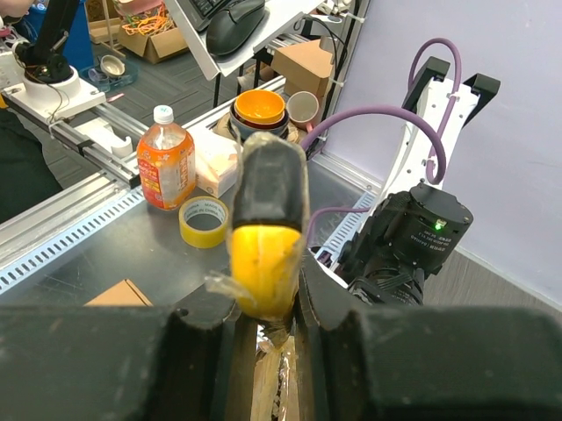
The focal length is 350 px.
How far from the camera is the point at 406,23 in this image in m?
0.600

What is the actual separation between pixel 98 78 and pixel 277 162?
2.676 m

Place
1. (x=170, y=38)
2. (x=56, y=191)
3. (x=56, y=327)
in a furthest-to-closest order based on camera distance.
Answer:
(x=170, y=38), (x=56, y=191), (x=56, y=327)

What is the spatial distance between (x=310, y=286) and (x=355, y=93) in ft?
2.327

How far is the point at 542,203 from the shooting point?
65.9 cm

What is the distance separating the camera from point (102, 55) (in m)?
2.422

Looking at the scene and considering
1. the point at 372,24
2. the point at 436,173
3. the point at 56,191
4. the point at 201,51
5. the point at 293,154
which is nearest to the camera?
the point at 293,154

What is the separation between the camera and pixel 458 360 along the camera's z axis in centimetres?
3.0

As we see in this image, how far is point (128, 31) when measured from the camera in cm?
242.9

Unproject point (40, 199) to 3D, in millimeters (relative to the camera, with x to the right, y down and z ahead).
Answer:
(-479, -21, 674)

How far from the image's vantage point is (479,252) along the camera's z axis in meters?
0.784

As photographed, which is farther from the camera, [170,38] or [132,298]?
[170,38]

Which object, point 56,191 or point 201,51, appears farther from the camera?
point 56,191

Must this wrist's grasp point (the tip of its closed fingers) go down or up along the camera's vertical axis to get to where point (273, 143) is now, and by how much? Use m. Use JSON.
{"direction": "up", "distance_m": 0.034}

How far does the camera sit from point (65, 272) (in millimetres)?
562

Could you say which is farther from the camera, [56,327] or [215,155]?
[215,155]

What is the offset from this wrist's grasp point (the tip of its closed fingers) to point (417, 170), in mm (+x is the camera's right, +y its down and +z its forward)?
(156, -63, 239)

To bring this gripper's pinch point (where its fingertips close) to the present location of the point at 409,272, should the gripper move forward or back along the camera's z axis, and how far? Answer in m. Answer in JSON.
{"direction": "forward", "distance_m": 0.143}

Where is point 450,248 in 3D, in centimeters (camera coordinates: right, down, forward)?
(14.1, 3.2, 28.6)

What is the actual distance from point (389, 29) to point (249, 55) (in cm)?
32.1

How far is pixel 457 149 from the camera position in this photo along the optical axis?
2.267ft

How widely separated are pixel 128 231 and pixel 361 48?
56.6 centimetres

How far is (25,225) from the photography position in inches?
23.77

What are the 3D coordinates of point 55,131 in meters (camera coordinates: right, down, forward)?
(-0.491, -0.171, 0.737)

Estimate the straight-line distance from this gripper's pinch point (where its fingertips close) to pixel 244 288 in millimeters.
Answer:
69

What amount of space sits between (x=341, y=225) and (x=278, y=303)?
26.31 inches

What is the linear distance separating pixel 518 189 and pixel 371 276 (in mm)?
543
